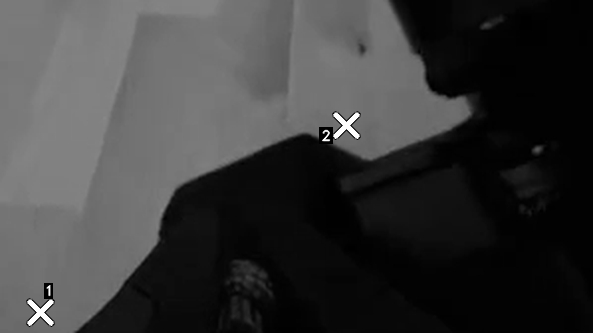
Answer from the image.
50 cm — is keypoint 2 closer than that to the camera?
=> yes
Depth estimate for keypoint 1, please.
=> Close to 24.6 cm.
